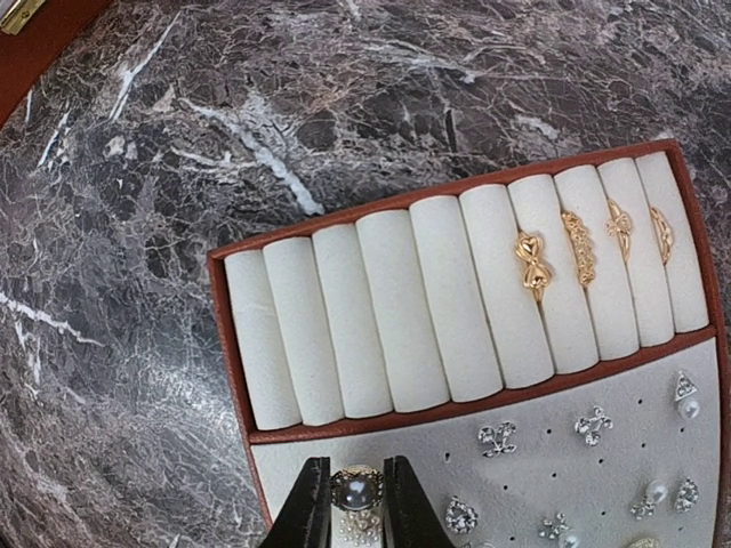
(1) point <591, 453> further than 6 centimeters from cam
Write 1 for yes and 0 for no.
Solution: 1
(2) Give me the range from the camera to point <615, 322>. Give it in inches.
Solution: Point <615, 322> sits about 3.6 inches away.
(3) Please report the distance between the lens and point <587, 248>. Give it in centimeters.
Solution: It's 9.5 centimeters away.
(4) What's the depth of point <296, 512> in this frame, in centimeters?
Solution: Roughly 6.6 centimeters from the viewpoint.
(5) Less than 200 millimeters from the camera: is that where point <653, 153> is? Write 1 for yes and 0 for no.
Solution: 1
